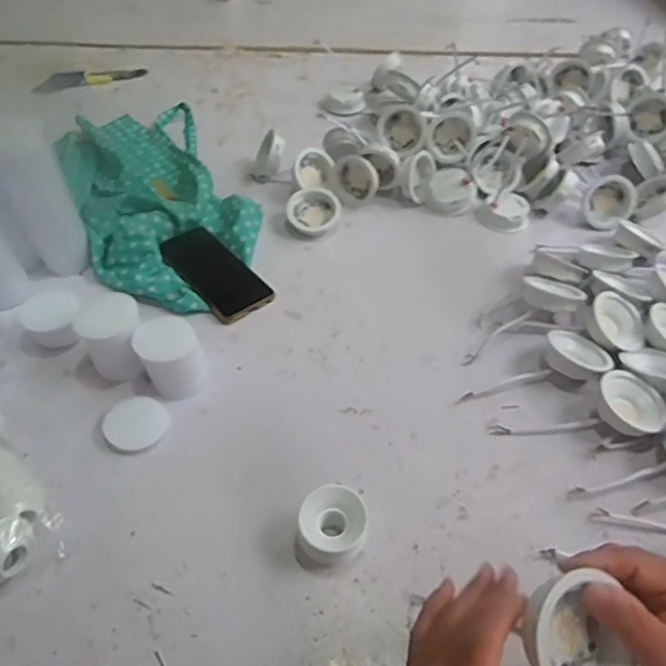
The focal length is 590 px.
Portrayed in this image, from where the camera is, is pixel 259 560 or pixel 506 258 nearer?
pixel 259 560

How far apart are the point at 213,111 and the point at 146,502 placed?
2.335ft

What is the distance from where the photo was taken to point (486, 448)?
0.59 m

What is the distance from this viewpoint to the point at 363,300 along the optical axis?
0.73 meters

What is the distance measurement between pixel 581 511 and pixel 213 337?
0.42 metres

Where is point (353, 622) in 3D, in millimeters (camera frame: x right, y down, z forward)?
(17, 236, 481)

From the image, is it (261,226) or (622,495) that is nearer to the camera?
(622,495)

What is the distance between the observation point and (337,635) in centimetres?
47.5

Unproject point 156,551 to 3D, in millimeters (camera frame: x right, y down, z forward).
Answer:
(-152, 189, 512)

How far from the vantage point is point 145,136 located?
94.6 centimetres

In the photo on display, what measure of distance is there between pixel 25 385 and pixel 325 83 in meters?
0.77

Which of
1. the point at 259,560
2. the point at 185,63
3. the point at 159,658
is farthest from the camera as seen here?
the point at 185,63

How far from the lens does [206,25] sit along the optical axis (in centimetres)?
128.9

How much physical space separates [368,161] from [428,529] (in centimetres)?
51.2

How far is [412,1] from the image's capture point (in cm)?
135.8

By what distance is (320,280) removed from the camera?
2.481ft

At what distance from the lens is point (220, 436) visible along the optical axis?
594mm

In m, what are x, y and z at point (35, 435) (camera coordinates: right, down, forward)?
(-0.297, 0.102, 0.592)

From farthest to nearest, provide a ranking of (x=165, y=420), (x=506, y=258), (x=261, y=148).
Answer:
(x=261, y=148)
(x=506, y=258)
(x=165, y=420)

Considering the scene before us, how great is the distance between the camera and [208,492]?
54.6cm

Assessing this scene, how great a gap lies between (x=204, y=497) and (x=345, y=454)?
0.457 feet

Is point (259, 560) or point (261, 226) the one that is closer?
point (259, 560)

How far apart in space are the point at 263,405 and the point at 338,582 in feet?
0.65
